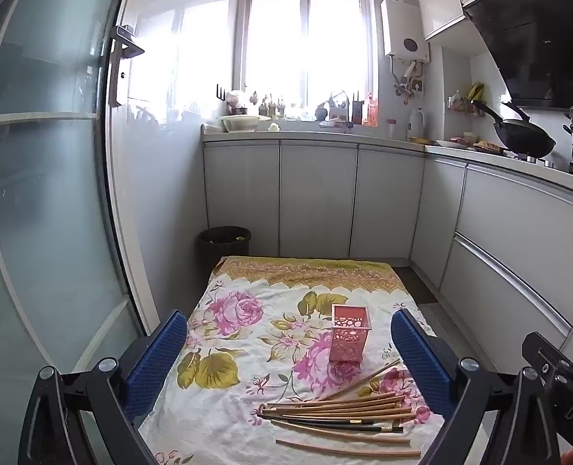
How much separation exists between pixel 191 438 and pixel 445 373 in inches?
16.35

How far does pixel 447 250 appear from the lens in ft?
3.415

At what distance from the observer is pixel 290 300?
0.688m

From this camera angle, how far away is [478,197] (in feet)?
2.627

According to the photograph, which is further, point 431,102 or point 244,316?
point 431,102

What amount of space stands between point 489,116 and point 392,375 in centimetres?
170.7

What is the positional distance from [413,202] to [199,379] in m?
1.374

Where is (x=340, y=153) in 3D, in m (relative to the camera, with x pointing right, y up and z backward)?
(0.281, 0.414, -1.249)

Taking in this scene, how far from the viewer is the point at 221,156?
4.129 ft

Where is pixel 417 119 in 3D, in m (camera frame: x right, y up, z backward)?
(0.952, 0.843, -1.536)

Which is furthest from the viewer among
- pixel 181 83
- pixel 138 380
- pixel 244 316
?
pixel 181 83

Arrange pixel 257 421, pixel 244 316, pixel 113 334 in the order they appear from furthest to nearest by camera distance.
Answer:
pixel 244 316 → pixel 113 334 → pixel 257 421

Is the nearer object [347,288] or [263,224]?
[347,288]

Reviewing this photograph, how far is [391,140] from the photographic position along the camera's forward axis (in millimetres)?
1207

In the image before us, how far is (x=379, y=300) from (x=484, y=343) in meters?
0.549

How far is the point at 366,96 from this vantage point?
66.43 inches

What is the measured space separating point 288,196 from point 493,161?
1003mm

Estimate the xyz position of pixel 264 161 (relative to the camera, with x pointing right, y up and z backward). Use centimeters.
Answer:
(-11.2, 36.8, -126.9)

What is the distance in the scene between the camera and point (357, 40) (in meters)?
1.555

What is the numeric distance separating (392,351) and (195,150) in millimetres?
1153

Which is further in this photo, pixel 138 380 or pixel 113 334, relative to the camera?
pixel 113 334

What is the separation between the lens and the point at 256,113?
67.55 inches

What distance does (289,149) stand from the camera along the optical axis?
1.246 meters
